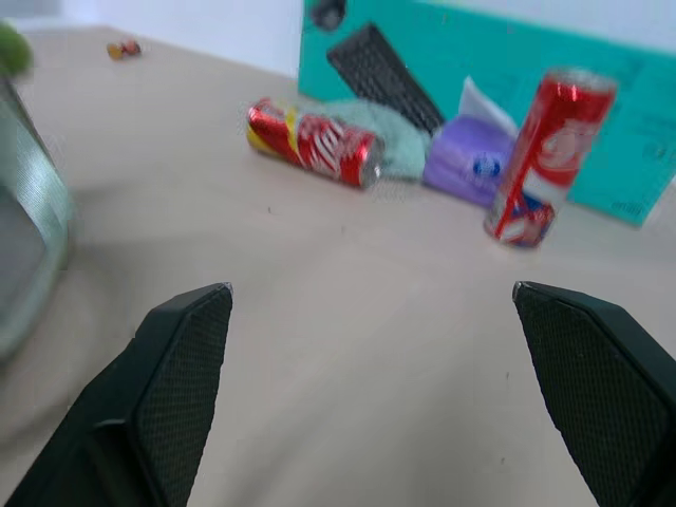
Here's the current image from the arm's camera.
Q1. What's the spatial distance between pixel x=529, y=275 and pixel x=488, y=473? Report lengths in cm.
A1. 18.9 cm

Q2. how far away is pixel x=472, y=154 from the camera in this shot
Report lengths in cm.
A2. 39.8 cm

Q3. Tell me the distance from the camera to pixel x=529, y=185. Report lengths in cm.
A3. 33.5 cm

Q4. How far from the camera would you say pixel x=529, y=275 is? Report lengths in cm.
A4. 33.9 cm

Q5. Judging from the image, how far is pixel x=562, y=424 from pixel x=529, y=185? Report lengths in cm.
A5. 29.3 cm

Q6. Is pixel x=488, y=473 or pixel x=562, y=424 the nearer one?
A6. pixel x=562, y=424

